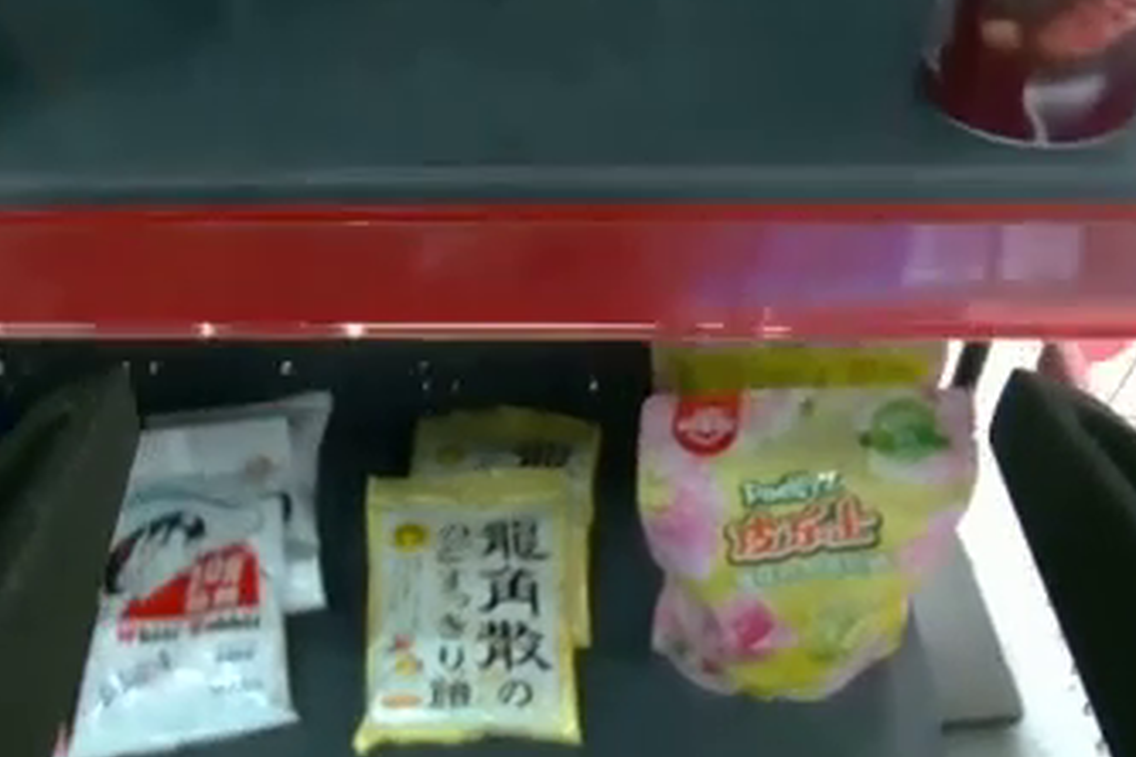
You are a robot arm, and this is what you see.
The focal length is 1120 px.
Does the yellow packet have a width larger than 20 cm? Return a boolean.
false

what's the camera-frame offset from the pink pouch @ x=786, y=526 to the yellow packet @ x=479, y=615 (left/right, up/down, forward/back)? In centimetres, please. Roughly is fine. Use signs: + is right and up and forward.
-16, -6, 10

